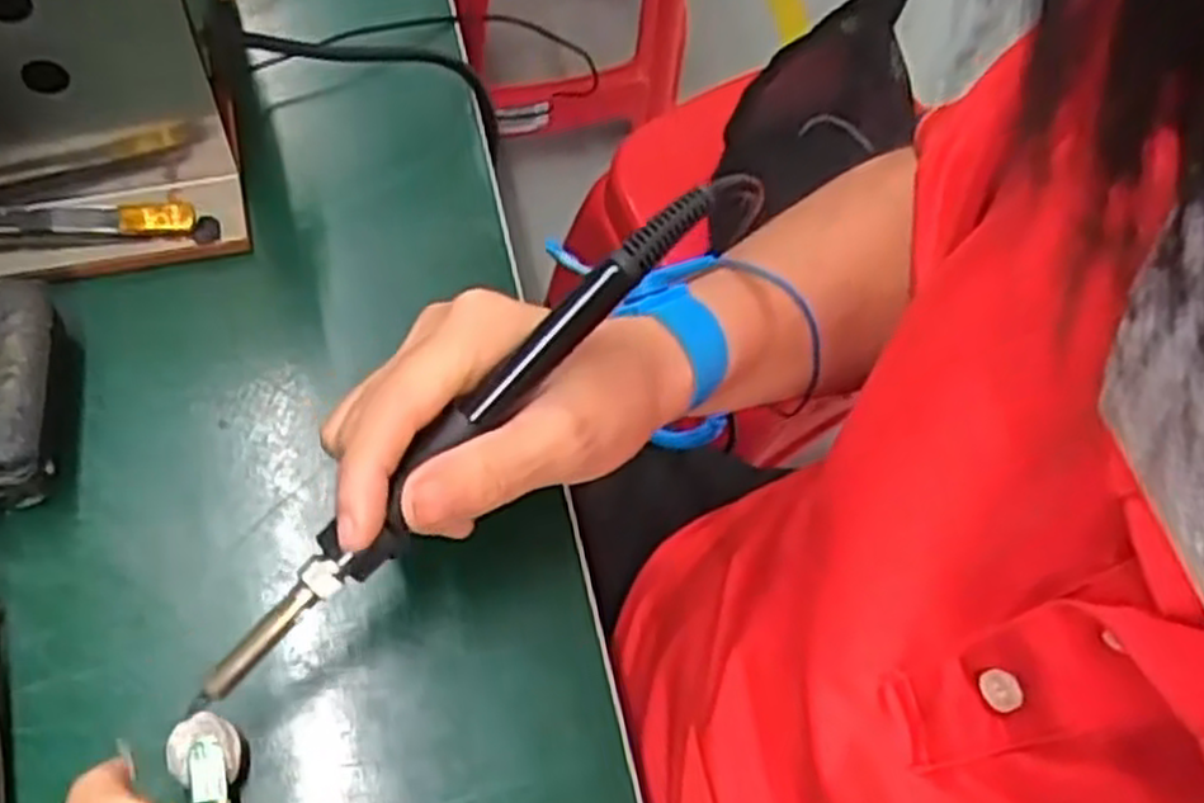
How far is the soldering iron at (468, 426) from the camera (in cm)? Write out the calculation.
Edge pixels: (209, 678), (748, 174)
True size across the line of sight ≈ 21.5 cm
Apparent size = sqrt((748 - 209)^2 + (678 - 174)^2) = 738 px
Focal length ≈ 1010 px
Distance = focal length * true size / apparent size = 1010 * 21.5 / 738 = 29.4 cm
